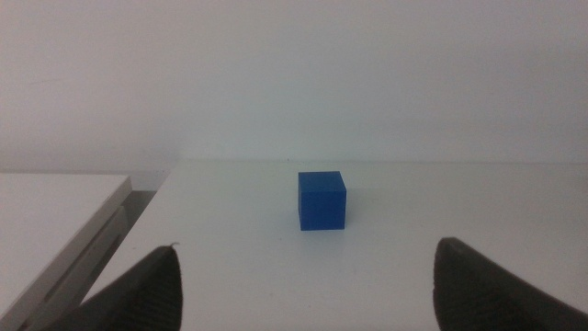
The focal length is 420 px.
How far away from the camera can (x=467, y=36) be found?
554 millimetres

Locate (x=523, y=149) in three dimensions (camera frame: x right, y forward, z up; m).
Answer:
(0.342, 0.623, 0.024)

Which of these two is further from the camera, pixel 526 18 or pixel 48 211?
pixel 526 18

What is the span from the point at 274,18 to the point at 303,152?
0.196 metres

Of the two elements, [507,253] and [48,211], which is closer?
[507,253]

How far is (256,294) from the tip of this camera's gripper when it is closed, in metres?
0.276

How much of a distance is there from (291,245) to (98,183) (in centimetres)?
30.0

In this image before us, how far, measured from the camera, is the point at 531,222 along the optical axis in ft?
1.591

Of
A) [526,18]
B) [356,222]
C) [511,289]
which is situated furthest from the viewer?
[526,18]

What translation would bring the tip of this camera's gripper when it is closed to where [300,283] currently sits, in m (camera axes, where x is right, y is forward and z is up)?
(0.003, 0.272, -0.080)

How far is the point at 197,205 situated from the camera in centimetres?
51.7

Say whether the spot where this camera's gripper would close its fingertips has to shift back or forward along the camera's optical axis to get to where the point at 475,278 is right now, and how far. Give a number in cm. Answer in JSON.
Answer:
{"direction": "back", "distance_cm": 2.6}

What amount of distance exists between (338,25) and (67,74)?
382 mm

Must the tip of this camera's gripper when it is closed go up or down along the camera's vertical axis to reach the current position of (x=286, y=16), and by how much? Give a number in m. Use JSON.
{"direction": "up", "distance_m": 0.227}

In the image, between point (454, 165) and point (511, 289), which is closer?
point (511, 289)

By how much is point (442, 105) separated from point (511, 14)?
0.462 ft

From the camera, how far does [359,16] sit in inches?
21.46

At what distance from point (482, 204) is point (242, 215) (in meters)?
0.298

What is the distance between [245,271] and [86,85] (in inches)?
14.91

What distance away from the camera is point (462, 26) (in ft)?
1.798

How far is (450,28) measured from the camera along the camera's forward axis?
0.550 m

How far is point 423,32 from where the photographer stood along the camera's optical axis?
0.553 m

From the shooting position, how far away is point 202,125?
2.022 feet

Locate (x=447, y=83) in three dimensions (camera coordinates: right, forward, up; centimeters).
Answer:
(21.5, 58.2, 11.5)

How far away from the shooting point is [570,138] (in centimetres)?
61.4

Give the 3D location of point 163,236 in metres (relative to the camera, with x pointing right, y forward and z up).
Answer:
(-0.143, 0.458, -0.078)

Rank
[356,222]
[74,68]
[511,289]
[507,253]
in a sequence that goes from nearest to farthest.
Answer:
[511,289]
[507,253]
[356,222]
[74,68]
